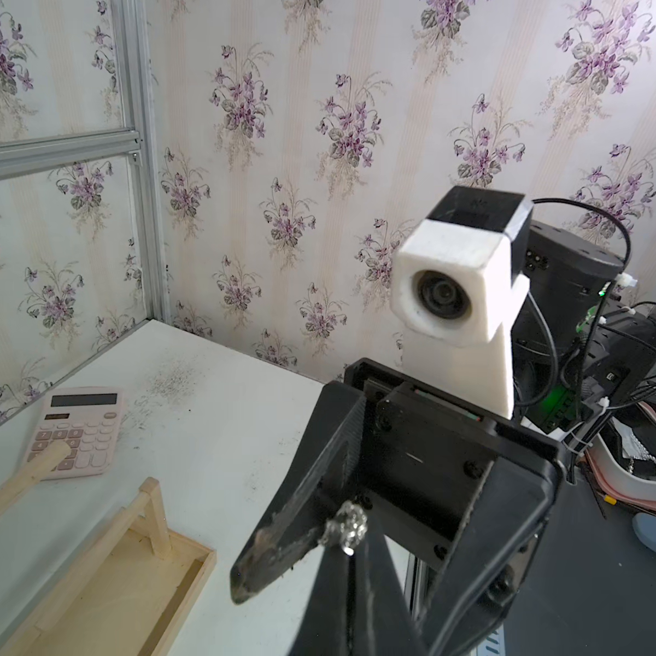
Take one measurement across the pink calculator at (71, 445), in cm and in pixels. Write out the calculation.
Physical size: about 14.6 cm
Opposite edges: (64, 477), (84, 387)
Size in the image = sqrt((84 - 64)^2 + (477 - 387)^2) = 92 px
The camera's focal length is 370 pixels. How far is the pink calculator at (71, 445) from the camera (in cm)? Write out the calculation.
Distance from the camera = focal length * physical size / size in the image = 370 * 14.6 / 92 = 58.7 cm
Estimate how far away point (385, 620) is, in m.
0.062
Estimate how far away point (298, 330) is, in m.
0.883
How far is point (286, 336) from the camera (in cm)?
89.9
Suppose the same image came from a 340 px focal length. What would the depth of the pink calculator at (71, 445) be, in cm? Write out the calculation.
Distance from the camera = focal length * physical size / size in the image = 340 * 14.6 / 92 = 54.0 cm
